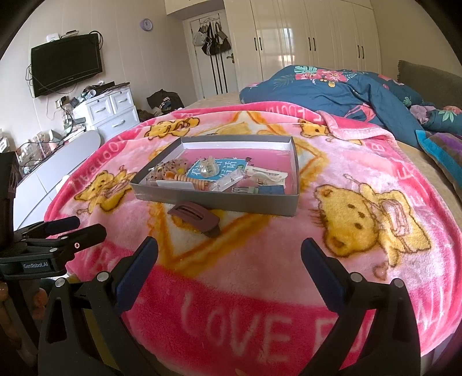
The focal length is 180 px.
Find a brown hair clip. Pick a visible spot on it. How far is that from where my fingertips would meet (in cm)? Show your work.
Where the fingertips would meet: pixel (231, 239), depth ≈ 12.9 cm
Brown hair clip: pixel (195, 217), depth ≈ 24.7 cm
Ahead = object depth − fingertip depth = 24.7 − 12.9 = 11.8 cm
Right of the fingertips ≈ -5.0 cm
Down from the fingertips ≈ 0.2 cm
Total distance = √(ahead² + right² + down²) = √(11.8² + (-5.0)² + 0.2²) = 12.8 cm
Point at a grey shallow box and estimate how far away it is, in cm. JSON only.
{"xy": [219, 201], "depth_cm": 26.3}
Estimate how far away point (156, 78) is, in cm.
204.7
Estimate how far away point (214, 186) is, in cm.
30.1
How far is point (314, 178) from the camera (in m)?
0.31
